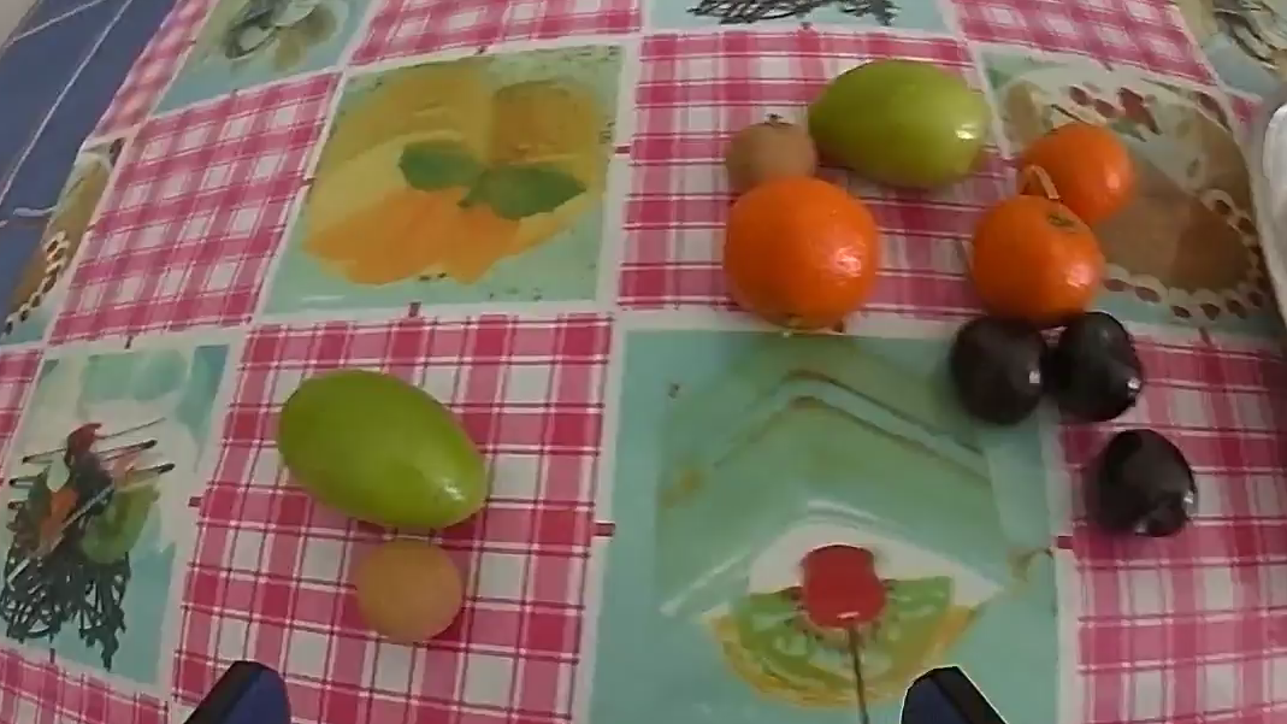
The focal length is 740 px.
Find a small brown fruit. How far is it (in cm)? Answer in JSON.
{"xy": [406, 583], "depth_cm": 16.6}
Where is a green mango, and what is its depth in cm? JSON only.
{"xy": [359, 436], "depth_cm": 16.8}
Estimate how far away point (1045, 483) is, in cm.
16.3
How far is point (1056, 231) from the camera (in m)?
0.152
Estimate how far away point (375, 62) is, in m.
0.266
